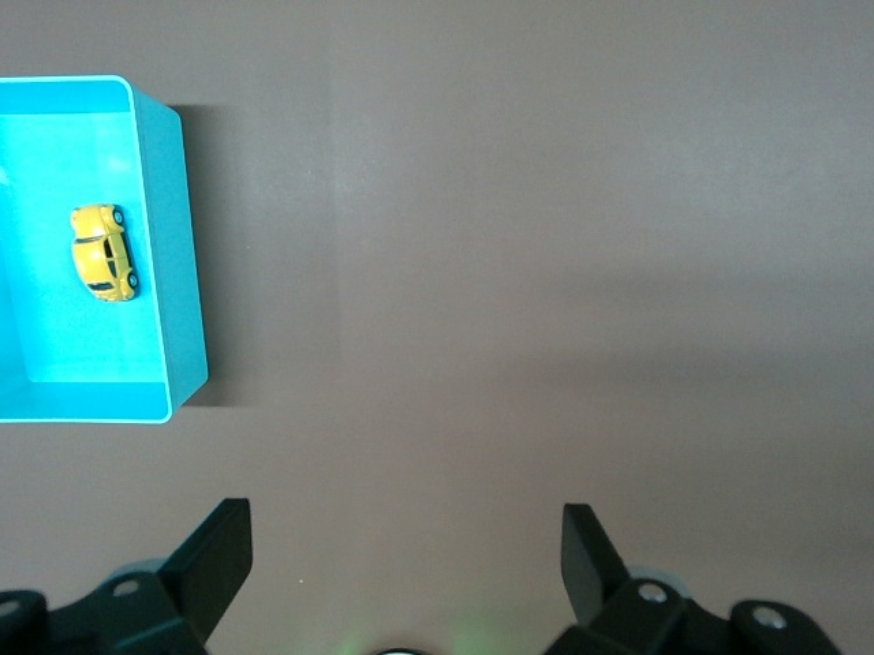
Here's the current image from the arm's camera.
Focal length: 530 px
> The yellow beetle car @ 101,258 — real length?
103 millimeters
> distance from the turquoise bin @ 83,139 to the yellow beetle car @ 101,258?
133 millimeters
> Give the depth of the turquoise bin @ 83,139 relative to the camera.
564 millimeters
